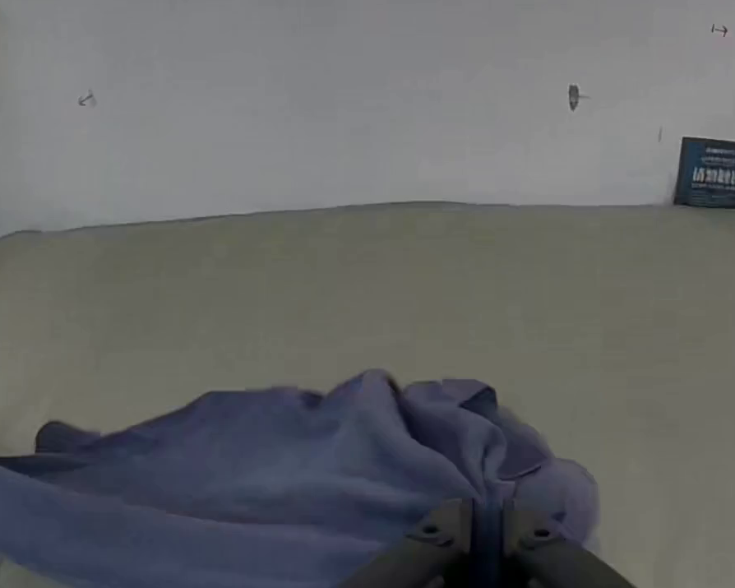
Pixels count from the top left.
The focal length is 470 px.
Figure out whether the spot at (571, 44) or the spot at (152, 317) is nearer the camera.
The nearer one is the spot at (152, 317).
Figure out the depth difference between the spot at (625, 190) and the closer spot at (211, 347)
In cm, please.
Depth difference is 30.6 centimetres.
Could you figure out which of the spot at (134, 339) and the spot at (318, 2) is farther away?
The spot at (318, 2) is farther.
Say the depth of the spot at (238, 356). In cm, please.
Its depth is about 45.9 centimetres.
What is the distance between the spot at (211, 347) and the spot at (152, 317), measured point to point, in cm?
roughly 12.6 centimetres
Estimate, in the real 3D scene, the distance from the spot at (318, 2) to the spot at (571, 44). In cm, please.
Looks like 45.4 centimetres.
